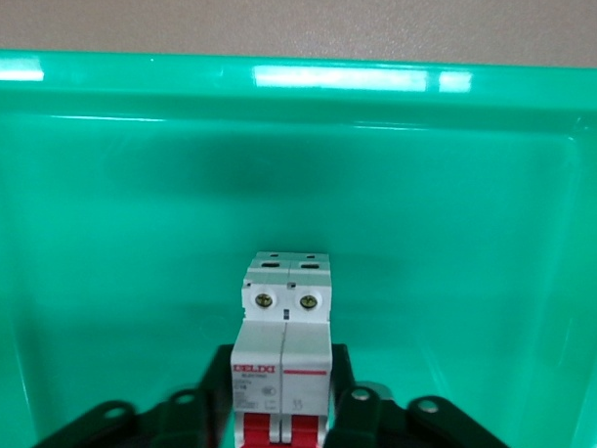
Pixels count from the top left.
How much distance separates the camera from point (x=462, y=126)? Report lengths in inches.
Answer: 6.5 in.
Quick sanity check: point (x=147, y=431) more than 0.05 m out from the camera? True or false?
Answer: True.
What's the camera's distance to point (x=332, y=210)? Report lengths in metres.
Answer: 0.183 m.
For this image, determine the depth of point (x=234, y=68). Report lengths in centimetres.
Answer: 13.9 cm.
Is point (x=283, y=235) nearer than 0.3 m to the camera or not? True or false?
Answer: True.
